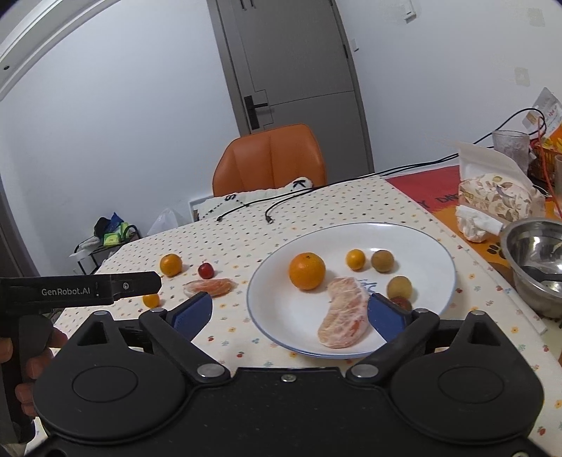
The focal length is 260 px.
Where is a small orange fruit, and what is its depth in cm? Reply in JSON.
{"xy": [307, 269], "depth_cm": 27.7}
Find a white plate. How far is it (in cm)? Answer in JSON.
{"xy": [289, 315], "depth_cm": 25.9}
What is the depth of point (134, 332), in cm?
7.4
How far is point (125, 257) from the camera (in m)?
0.543
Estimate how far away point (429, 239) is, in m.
0.260
